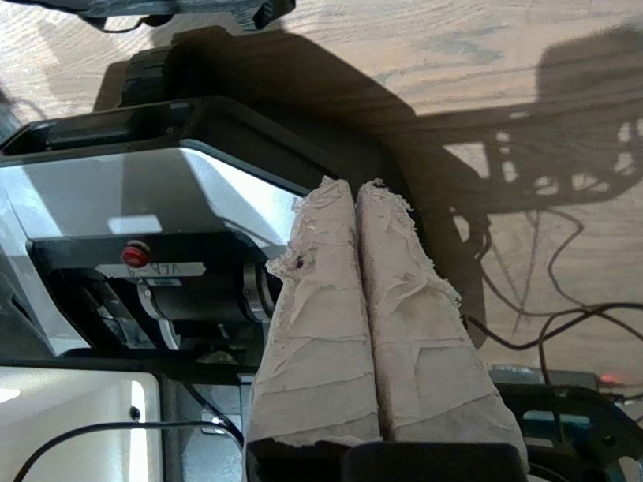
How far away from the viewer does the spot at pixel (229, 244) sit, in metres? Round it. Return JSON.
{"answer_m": 0.49}

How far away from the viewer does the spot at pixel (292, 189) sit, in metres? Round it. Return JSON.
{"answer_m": 0.43}

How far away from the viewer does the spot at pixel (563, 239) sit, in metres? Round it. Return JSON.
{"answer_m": 0.70}

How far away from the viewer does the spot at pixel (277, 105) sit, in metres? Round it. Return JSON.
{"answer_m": 0.64}

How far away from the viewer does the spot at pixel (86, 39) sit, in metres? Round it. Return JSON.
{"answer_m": 0.63}

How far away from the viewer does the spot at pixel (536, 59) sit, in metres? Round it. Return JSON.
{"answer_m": 0.54}

